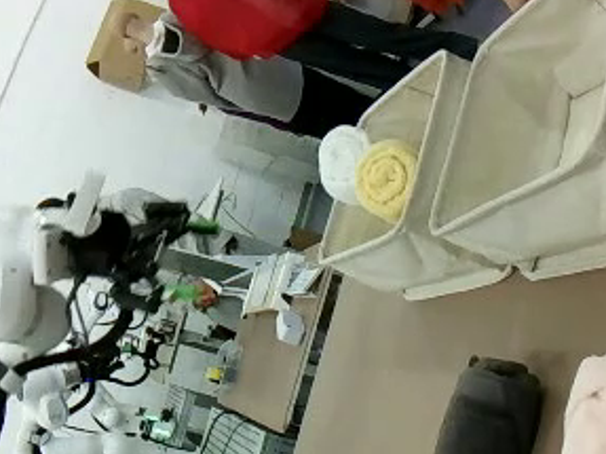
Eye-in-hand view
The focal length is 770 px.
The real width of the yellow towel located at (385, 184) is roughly 6.2cm.
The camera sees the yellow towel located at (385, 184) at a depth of 77.2cm.
